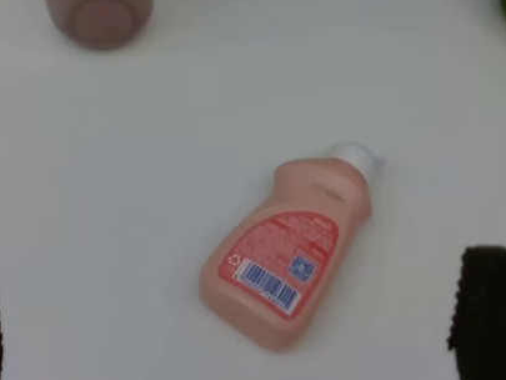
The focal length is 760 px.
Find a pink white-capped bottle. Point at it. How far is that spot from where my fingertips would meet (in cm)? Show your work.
Where the fingertips would meet: pixel (225, 275), depth ≈ 12.4 cm
Pink white-capped bottle: pixel (266, 279), depth ≈ 35.3 cm
Forward = object depth - fingertip depth = 35.3 - 12.4 = 22.9 cm
Right of the fingertips ≈ 2.5 cm
Down from the fingertips ≈ 5.7 cm
Total distance = √(forward² + right² + down²) = √(22.9² + 2.5² + 5.7²) = 23.7 cm
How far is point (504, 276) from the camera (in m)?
0.11
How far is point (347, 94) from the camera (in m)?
0.45
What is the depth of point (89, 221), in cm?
39.9
